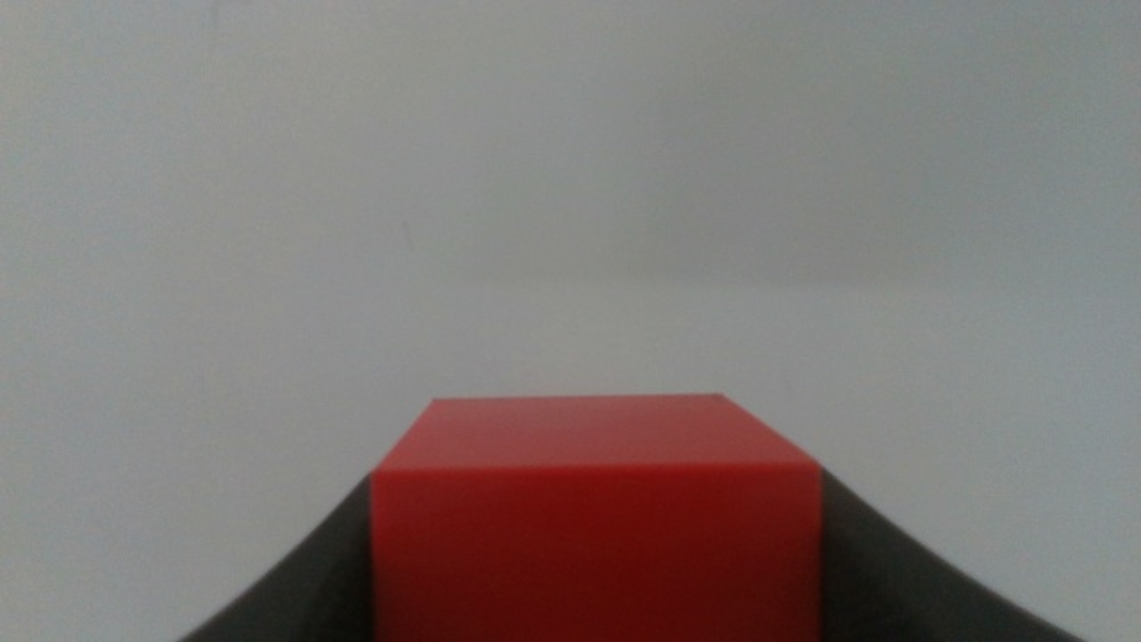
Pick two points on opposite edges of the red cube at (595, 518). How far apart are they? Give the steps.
Real size ≈ 5.4 cm
Opposite edges: (373, 518), (820, 518)
Size in the image = 820 − 373 = 447 px
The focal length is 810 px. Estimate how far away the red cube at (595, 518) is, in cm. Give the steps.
Depth = focal length × real size ÷ size in the image = 810 × 5.4 ÷ 447 = 9.8 cm
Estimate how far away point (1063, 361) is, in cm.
21.4
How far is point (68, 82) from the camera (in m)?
0.199
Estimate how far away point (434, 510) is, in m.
0.100
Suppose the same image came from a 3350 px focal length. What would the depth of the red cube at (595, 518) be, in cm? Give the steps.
Depth = focal length × real size ÷ size in the image = 3350 × 5.4 ÷ 447 = 40.5 cm
